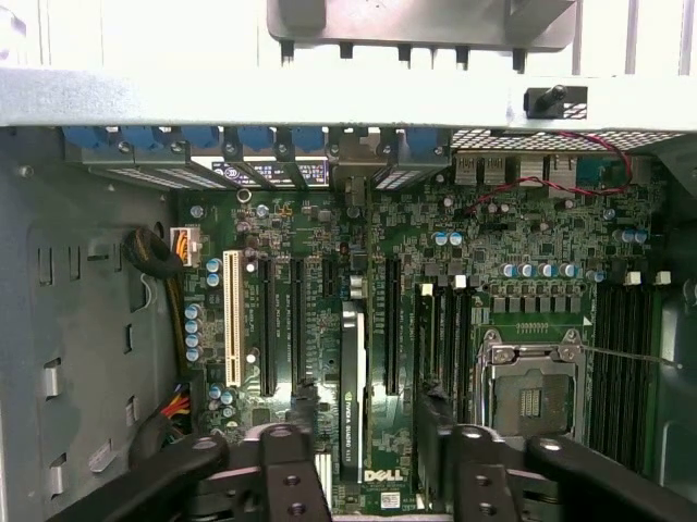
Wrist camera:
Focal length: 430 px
Prompt: Tell me how much more distant the empty CPU socket seen at x=530, y=396 is than the gpu seen at x=352, y=396. (in millimetres) Return JSON.
Response: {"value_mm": 73}

Prompt: the depth at the spot at pixel x=197, y=240, in millimetres? Return JSON.
Response: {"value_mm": 270}

Prompt: What depth would a depth sensor at the camera report for the spot at pixel x=358, y=435, in millimetres? Return JSON.
Response: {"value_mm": 219}

Prompt: I want to know how far the spot at pixel x=358, y=435 is from the empty CPU socket seen at x=530, y=396. (in millimetres) Return JSON.
Response: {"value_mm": 138}

Prompt: Work out how much farther the spot at pixel x=85, y=25 lies from the camera than the spot at pixel x=347, y=417 does. (in millimetres) Return JSON.
Response: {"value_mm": 56}

Prompt: Tell me the distance from the viewpoint to the spot at pixel x=628, y=23. (in millimetres) Return JSON.
Response: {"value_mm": 294}

Prompt: Depth reading at the spot at pixel x=491, y=59, in millimetres? Return JSON.
Response: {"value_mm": 293}

